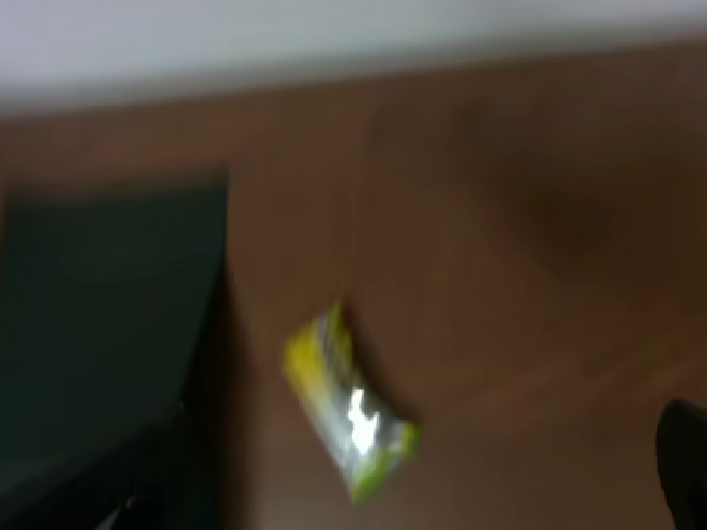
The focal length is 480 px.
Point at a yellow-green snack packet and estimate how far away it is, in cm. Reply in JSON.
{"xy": [368, 439], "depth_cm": 35.0}
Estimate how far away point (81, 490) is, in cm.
6.5
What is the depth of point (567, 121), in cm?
42.4
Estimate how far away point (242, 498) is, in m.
0.340
